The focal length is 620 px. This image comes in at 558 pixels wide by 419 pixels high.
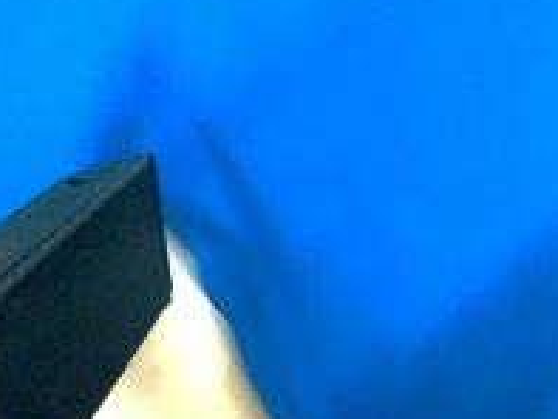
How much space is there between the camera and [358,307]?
0.128 meters

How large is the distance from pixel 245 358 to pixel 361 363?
0.078ft

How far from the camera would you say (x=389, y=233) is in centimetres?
13.0

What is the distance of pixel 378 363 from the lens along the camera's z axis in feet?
0.412

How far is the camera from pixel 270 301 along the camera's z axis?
133 millimetres

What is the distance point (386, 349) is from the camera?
12.6 cm

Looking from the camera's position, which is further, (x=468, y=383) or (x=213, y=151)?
(x=213, y=151)

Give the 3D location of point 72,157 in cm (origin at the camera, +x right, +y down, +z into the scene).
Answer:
(-4.4, -1.2, 14.7)

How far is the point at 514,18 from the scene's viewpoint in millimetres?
134

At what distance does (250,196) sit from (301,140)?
0.017 metres

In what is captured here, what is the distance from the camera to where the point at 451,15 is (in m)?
0.137

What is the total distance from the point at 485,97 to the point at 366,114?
27mm

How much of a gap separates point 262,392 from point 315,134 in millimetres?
55

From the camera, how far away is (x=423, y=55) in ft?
0.449

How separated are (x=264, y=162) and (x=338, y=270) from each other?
2.9 centimetres

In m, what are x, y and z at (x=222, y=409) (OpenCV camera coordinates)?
(-0.010, 0.039, 0.129)

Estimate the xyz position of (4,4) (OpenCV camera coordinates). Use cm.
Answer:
(-6.4, -4.9, 15.8)

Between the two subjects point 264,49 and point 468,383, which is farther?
point 264,49

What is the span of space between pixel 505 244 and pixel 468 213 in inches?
0.40

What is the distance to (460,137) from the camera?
132 mm
